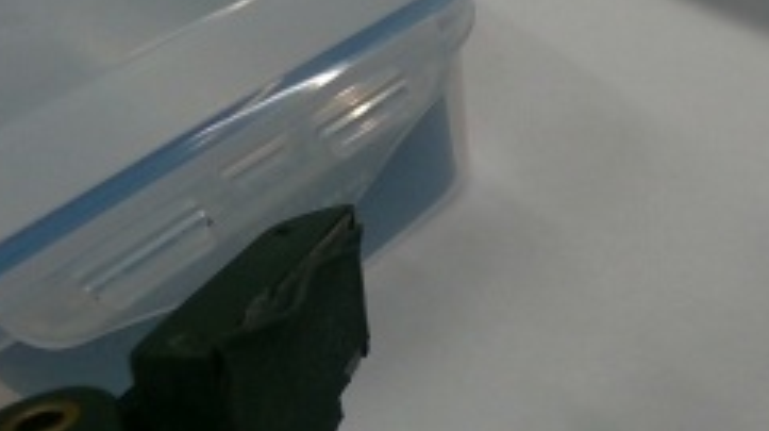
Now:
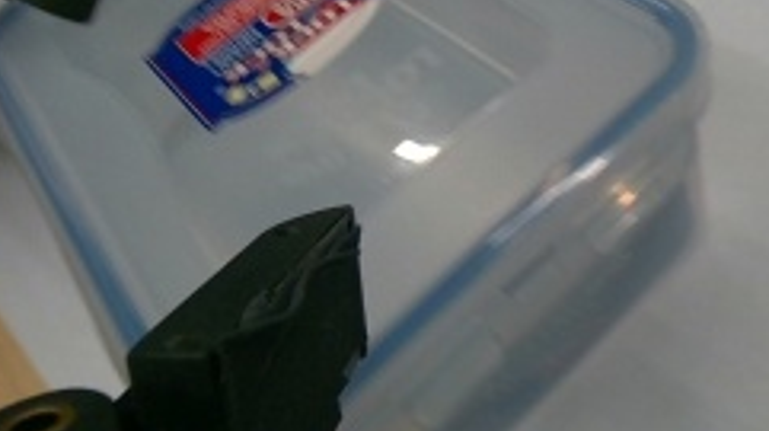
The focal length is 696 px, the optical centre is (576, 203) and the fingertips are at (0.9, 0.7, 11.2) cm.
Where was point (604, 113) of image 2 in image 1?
[357, 25]
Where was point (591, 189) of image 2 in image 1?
[332, 91]
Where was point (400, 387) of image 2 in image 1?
[79, 260]
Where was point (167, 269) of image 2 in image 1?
out of view
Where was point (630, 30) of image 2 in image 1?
out of view
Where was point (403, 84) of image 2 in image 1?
out of view
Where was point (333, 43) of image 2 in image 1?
out of view
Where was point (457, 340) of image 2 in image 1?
[161, 219]
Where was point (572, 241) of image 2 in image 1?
[307, 137]
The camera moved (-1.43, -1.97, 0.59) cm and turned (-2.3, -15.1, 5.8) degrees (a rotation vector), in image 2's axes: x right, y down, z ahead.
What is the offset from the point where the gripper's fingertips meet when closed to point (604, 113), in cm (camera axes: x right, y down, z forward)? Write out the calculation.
Same point in image 1: (357, 25)
Lens distortion: small
Corrected for the turn = (357, 25) rotated by (2.3, 15.1, -5.8) degrees = (528, 17)
Shift in y = 17 - 113 = -96 px
Pixels from centre = 17 - 203 = -186 px
Depth = (focal length · move down - pixels from centre · move ahead) / shift = (696 · (-1.97) - (-186) · 0.59) / (-96) = (-1371.12 - (-109.74)) / (-96) = -1261.38 / (-96) = 13.1 cm
Right of the camera = (x - centre x) · depth / focal length = (604 - 576) · 13.1 / 696 = 0.5 cm
Down from the camera = (y - centre y) · depth / focal length = (113 - 203) · 13.1 / 696 = -1.7 cm
From the fingertips = (right, down, depth) - fingertips = (0.5, -1.7, 13.1) - (0.9, 0.7, 11.2) = (-0.4, -2.4, 1.9) cm
Between the fingers? no
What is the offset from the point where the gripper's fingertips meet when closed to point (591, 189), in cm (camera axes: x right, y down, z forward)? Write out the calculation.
Same point in image 1: (332, 91)
Lens distortion: small
Corrected for the turn = (332, 91) rotated by (2.3, 15.1, -5.8) degrees = (513, 84)
Shift in y = 84 - 189 = -105 px
Pixels from centre = 84 - 203 = -119 px
Depth = (focal length · move down - pixels from centre · move ahead) / shift = (696 · (-1.97) - (-119) · 0.59) / (-105) = (-1371.12 - (-70.21)) / (-105) = -1300.91 / (-105) = 12.4 cm
Right of the camera = (x - centre x) · depth / focal length = (591 - 576) · 12.4 / 696 = 0.3 cm
Down from the camera = (y - centre y) · depth / focal length = (189 - 203) · 12.4 / 696 = -0.2 cm
From the fingertips = (right, down, depth) - fingertips = (0.3, -0.2, 12.4) - (0.9, 0.7, 11.2) = (-0.6, -0.9, 1.2) cm
Between the fingers? maybe
